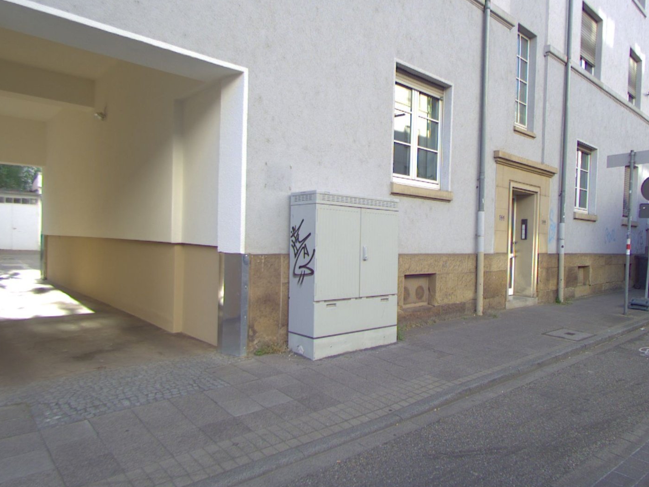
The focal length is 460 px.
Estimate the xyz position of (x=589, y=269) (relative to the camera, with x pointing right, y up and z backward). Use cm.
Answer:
(708, -66, -1183)

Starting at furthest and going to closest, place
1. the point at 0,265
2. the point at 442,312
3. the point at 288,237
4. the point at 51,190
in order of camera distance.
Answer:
the point at 0,265 > the point at 51,190 > the point at 442,312 > the point at 288,237

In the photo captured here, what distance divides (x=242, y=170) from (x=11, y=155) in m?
10.4

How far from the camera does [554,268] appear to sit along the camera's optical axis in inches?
401

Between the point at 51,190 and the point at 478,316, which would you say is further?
the point at 51,190

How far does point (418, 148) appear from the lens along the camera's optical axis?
7342mm

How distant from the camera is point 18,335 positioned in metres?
6.03

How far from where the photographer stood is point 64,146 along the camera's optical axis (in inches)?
442

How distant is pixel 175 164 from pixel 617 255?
12589 millimetres

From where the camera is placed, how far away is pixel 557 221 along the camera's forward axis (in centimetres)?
1035

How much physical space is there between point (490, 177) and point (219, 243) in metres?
5.44

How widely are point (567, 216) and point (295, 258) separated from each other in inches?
323

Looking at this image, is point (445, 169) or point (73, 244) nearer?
point (445, 169)

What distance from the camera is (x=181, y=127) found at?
639 centimetres

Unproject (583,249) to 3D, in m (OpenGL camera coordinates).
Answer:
(6.67, -0.16, -11.38)

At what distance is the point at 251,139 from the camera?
204 inches

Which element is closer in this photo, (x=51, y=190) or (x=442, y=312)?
(x=442, y=312)

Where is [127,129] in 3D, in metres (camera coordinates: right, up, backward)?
(-3.22, 1.80, -7.77)

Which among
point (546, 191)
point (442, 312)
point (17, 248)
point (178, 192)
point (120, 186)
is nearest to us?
point (178, 192)

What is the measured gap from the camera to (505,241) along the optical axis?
8792 millimetres

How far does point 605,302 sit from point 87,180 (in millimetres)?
11561

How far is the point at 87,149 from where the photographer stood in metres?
9.66

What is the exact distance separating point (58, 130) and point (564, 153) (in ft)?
40.0
